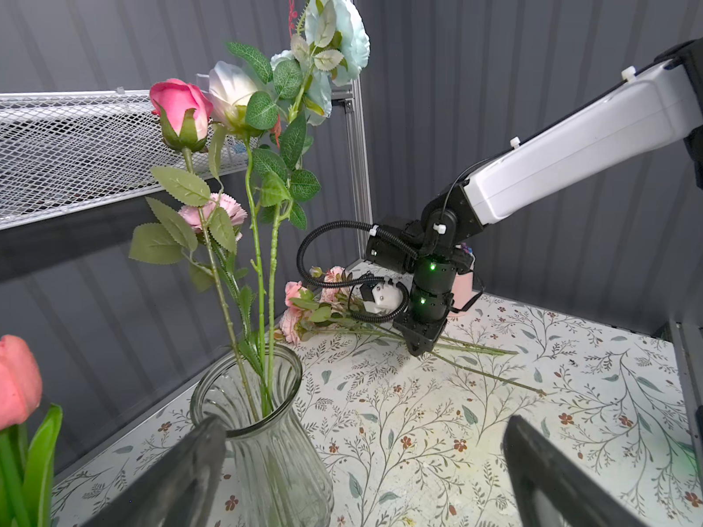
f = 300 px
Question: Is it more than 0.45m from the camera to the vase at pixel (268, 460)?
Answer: no

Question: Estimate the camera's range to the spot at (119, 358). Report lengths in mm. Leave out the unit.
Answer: 503

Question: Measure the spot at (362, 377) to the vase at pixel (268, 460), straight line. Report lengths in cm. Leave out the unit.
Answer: 28.5

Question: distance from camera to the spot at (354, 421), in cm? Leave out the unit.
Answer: 46.6

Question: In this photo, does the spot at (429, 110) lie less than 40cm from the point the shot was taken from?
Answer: no

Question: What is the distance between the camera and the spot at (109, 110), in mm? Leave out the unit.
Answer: 407

